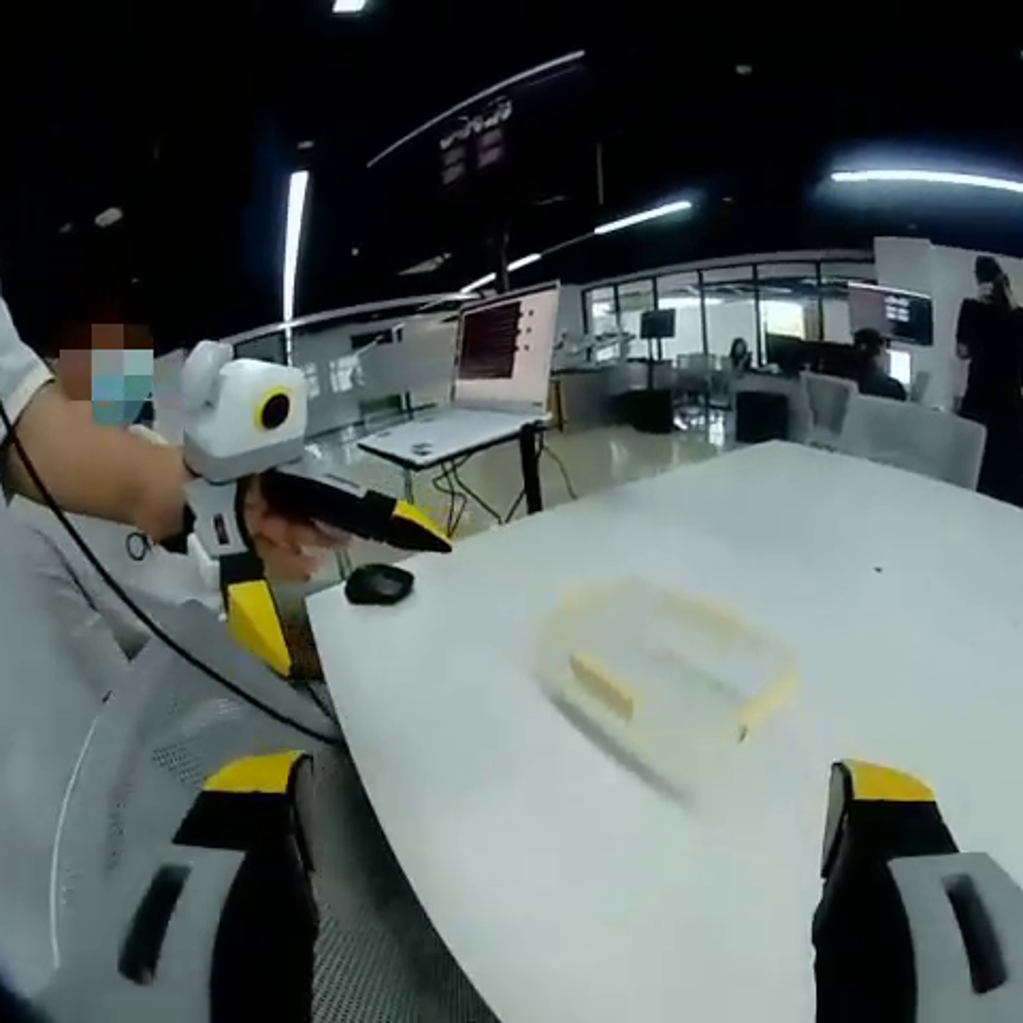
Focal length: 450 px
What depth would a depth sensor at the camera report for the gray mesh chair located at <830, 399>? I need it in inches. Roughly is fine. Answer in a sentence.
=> It's roughly 70 in from the lens.
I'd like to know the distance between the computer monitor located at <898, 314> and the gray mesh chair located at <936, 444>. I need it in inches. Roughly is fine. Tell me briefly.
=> Best guess: 74 in.
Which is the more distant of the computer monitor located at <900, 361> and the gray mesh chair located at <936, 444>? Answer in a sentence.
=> It's the computer monitor.
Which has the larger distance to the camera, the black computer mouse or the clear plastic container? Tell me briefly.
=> Probably the black computer mouse.
